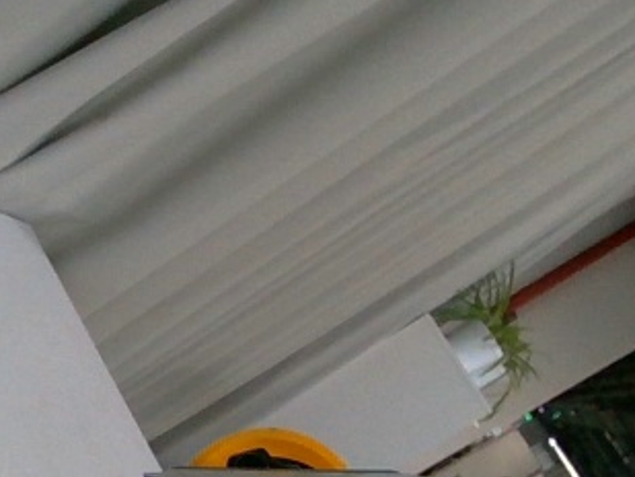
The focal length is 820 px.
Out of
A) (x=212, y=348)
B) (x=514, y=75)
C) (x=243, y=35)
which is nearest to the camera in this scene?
(x=243, y=35)

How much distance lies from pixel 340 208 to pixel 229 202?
0.309 meters

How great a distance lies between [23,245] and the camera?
898 millimetres

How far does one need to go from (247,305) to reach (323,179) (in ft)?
1.214

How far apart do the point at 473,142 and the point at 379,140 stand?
259mm

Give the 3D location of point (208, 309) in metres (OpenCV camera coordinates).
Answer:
(-0.178, 0.116, 1.327)

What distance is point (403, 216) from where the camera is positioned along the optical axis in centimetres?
150.0

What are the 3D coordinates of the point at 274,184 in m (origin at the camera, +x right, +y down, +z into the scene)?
(-0.054, -0.065, 1.012)

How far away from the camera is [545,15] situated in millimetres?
1090

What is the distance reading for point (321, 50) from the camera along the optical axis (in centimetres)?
93.4

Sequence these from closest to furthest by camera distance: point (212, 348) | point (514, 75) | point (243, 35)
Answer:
point (243, 35), point (514, 75), point (212, 348)

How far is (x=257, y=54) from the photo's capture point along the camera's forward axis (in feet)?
2.676

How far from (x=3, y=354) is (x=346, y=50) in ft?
1.678

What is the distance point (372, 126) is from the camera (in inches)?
43.91

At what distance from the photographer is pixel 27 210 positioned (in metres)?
0.880

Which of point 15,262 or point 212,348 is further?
point 212,348

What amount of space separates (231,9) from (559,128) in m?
0.943

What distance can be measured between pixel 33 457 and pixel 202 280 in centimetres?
57.2

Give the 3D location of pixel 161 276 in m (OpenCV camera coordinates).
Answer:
(-0.215, 0.052, 1.116)

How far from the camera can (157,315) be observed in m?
1.212

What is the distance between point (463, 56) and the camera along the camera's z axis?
3.237 ft
